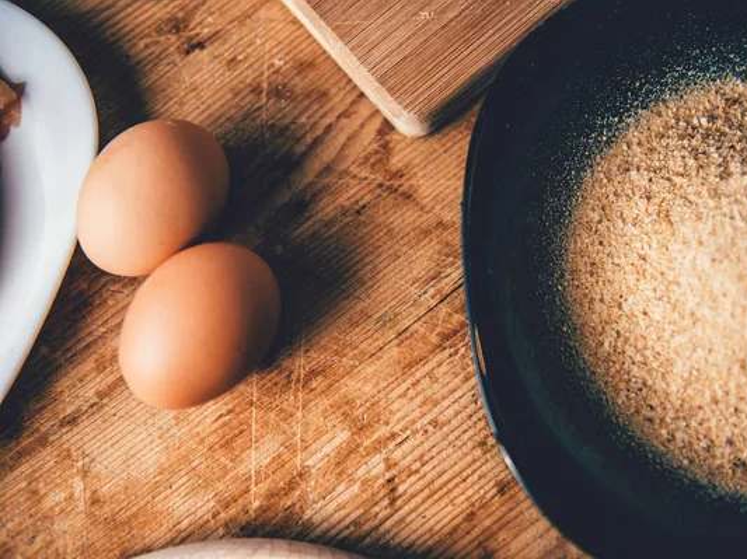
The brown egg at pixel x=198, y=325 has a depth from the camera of 259 mm.
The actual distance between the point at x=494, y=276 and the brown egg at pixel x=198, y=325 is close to 89 mm.
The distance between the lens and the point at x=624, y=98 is 258 mm.
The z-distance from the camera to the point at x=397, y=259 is 295 mm.
